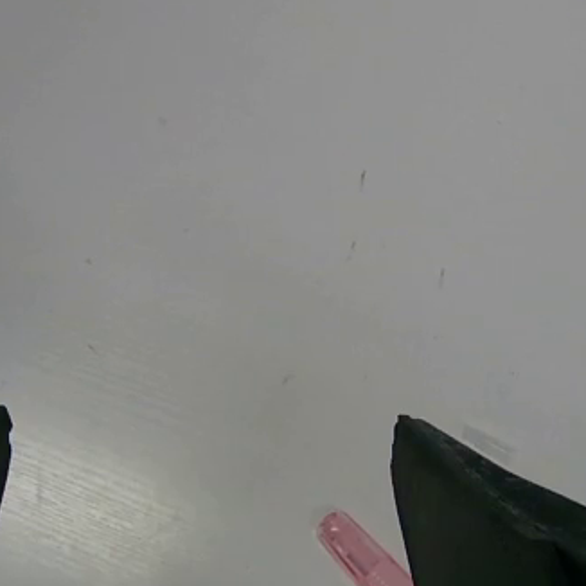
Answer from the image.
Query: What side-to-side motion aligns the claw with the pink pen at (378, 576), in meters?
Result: 0.091 m right
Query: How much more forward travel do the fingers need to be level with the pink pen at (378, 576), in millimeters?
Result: 70 mm
